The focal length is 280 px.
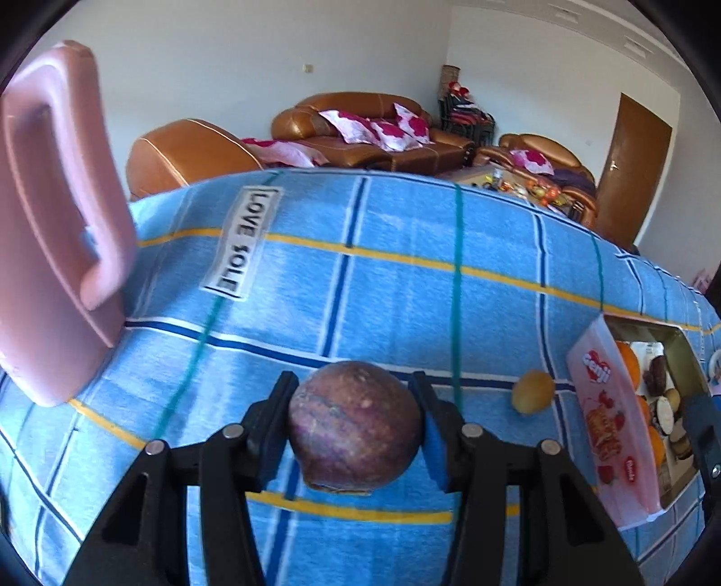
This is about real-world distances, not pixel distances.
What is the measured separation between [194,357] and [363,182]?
177 mm

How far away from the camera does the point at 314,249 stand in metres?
0.184

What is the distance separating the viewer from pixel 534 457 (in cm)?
6.5

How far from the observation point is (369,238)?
18.8cm

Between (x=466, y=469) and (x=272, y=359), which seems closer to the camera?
(x=466, y=469)

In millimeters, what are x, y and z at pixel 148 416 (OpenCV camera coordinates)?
(-114, 60, 114)

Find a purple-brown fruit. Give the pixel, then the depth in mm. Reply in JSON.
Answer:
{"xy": [356, 426], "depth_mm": 80}

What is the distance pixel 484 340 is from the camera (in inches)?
6.56

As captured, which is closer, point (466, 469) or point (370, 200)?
point (466, 469)

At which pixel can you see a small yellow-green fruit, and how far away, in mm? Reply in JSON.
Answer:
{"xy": [533, 391], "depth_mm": 126}

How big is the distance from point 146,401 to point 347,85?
296.4 centimetres

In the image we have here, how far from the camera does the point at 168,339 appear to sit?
151 mm

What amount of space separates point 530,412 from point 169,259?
27.3 cm

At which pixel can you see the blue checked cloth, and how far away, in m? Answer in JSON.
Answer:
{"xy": [406, 292], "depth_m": 0.177}

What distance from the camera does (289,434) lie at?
0.087m

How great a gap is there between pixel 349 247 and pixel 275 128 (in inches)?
88.83

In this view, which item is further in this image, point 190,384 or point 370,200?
point 370,200

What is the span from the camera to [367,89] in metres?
2.239

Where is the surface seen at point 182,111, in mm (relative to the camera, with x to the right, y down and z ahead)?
(-1169, -1357, 1257)

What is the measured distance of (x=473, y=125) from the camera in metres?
2.655
